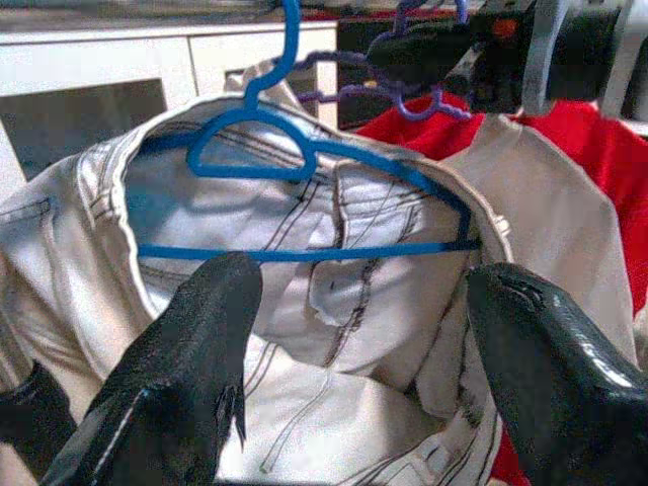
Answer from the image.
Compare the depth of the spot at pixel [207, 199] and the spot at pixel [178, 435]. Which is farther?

The spot at pixel [207, 199].

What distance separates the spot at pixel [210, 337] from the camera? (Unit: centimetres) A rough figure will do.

7 cm.

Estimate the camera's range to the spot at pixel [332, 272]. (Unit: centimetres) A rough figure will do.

26 cm.

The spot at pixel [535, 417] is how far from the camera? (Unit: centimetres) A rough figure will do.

7 cm.

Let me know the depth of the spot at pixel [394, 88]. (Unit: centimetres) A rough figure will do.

25 cm.

